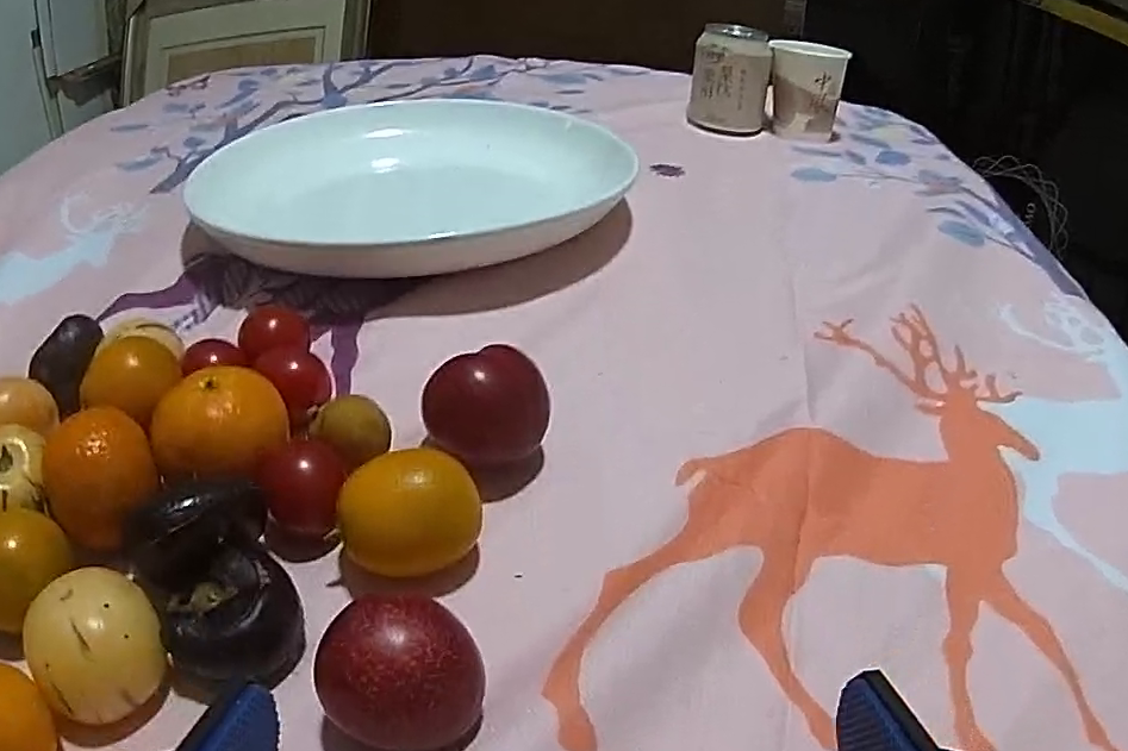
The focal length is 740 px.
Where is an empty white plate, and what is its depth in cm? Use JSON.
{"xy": [411, 177], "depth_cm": 43.1}
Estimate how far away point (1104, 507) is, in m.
0.236
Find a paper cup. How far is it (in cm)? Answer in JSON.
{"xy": [809, 83], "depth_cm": 52.4}
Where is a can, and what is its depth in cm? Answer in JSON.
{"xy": [731, 80], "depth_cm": 52.6}
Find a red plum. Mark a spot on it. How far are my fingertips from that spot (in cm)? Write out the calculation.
Where the fingertips would meet: pixel (566, 681), depth ≈ 12.9 cm
Red plum: pixel (399, 669), depth ≈ 15.0 cm
Forward = object depth − fingertip depth = 15.0 − 12.9 = 2.1 cm
Right of the fingertips ≈ -3.5 cm
Down from the fingertips ≈ 0.4 cm
Straight-line distance = √(forward² + right² + down²) = √(2.1² + (-3.5)² + 0.4²) = 4.1 cm
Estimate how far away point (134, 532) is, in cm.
17.6
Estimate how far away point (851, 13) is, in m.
1.076
